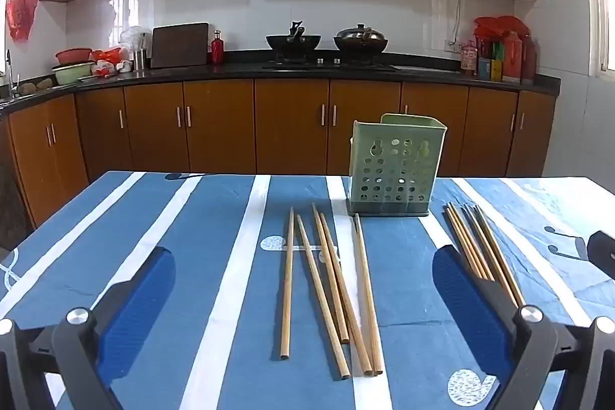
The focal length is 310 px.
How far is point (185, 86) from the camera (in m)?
1.458
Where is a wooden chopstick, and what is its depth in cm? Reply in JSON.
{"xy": [375, 344], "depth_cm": 22.9}
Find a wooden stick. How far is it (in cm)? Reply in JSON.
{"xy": [307, 248], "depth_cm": 36.2}
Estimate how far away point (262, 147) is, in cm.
158.6
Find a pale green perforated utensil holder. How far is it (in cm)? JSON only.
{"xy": [397, 152], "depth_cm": 40.7}
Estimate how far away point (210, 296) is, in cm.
28.2
